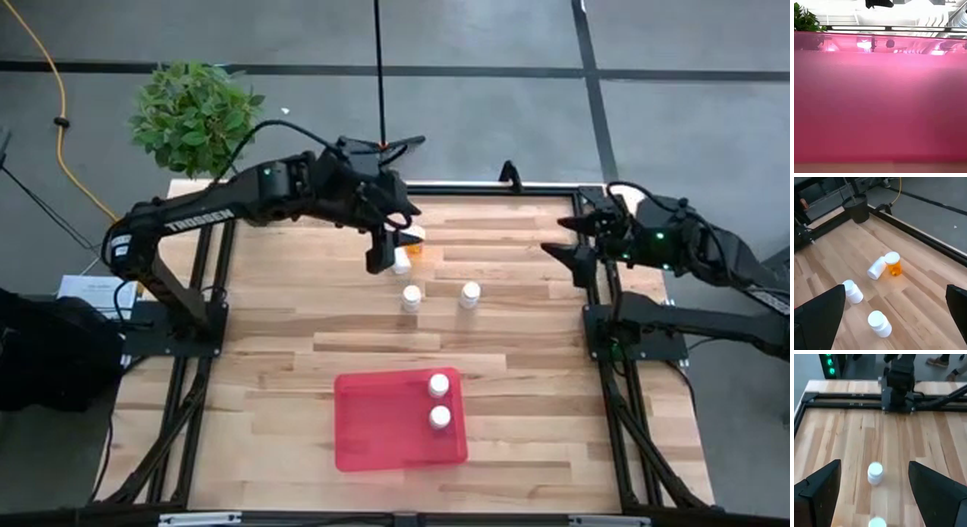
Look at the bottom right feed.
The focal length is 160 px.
1. Can you tell me the distance from the gripper's fingers to the white bottle at <875, 473>?
Around 28.3 cm
